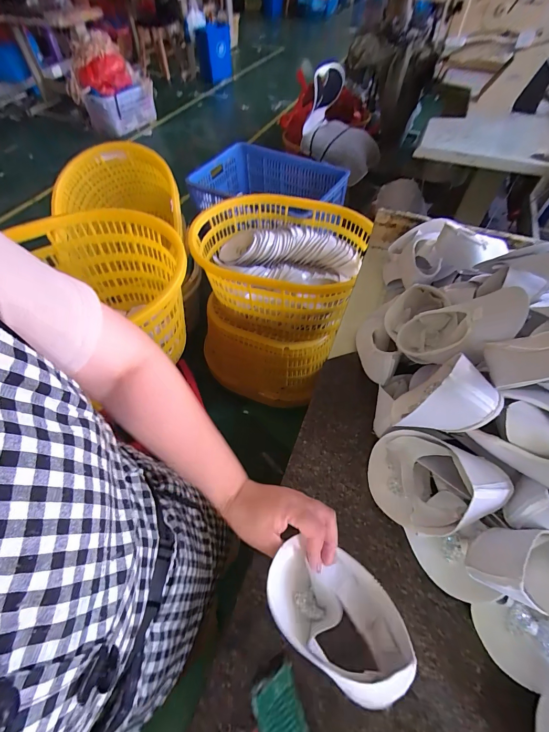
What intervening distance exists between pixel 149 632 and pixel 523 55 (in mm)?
1886

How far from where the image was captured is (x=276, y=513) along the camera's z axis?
339 millimetres

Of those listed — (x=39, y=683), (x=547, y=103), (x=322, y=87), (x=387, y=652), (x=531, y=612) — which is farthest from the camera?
(x=322, y=87)

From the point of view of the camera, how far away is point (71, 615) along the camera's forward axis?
16.3 centimetres

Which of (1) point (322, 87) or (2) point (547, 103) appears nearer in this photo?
(2) point (547, 103)

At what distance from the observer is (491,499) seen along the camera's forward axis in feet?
1.087

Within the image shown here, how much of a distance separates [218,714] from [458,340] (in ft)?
1.681

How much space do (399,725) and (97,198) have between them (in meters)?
1.677

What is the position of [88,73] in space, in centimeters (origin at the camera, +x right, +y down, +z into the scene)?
(-118.3, -186.1, 201.4)

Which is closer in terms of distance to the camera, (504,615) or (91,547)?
(91,547)

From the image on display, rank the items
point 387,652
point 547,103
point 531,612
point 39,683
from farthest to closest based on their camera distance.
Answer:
point 547,103
point 531,612
point 387,652
point 39,683

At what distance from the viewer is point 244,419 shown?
141.1 centimetres

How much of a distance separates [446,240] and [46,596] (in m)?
0.684

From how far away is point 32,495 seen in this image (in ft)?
0.513

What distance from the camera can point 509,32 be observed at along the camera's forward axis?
3.781ft

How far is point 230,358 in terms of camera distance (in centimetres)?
127.3

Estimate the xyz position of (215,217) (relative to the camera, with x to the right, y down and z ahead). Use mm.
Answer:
(-208, -529, 1126)

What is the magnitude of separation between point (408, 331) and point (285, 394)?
2.938 ft

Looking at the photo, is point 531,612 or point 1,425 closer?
point 1,425

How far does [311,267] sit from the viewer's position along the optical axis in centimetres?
117.0

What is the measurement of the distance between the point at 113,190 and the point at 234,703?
1.603 m

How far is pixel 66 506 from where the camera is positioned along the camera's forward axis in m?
0.169

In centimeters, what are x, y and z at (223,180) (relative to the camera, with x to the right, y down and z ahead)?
(-25.6, -92.7, 158.3)
